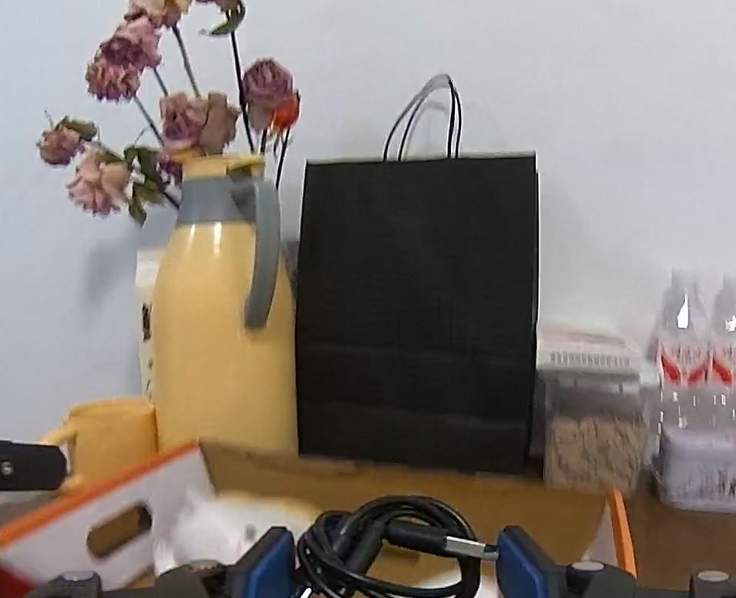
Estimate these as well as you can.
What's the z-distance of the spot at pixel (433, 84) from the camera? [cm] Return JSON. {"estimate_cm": 66.5}
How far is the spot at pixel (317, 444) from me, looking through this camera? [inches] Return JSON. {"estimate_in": 24.1}
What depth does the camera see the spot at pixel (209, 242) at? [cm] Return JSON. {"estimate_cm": 49.7}
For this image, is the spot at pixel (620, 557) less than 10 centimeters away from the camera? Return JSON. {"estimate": false}
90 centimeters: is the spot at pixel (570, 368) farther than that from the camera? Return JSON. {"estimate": false}
